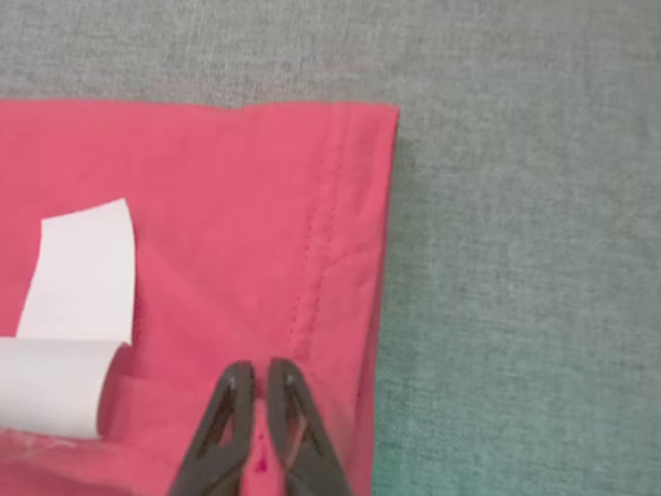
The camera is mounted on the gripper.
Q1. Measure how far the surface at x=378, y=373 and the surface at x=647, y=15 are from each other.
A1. 12.7 cm

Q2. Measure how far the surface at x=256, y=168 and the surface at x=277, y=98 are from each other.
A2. 3.2 cm

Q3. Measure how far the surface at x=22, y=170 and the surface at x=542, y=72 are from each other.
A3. 14.8 cm

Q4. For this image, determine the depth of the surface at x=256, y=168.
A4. 14.0 cm

